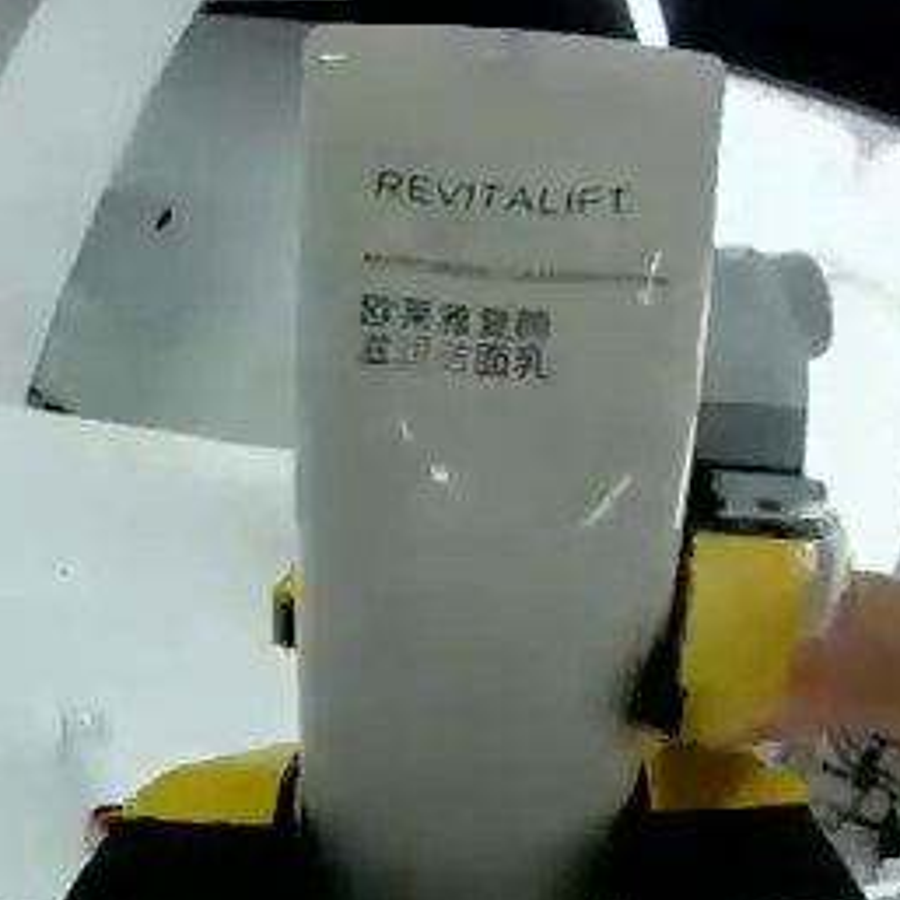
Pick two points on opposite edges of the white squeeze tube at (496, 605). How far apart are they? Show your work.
Actual span ≈ 3.9 cm
Opposite edges: (303, 592), (663, 618)
Apparent span = √((663 - 303)² + (618 - 592)²) = 361 px
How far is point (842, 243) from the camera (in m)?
2.379
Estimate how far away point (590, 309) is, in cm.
7.2
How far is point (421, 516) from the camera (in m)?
0.076
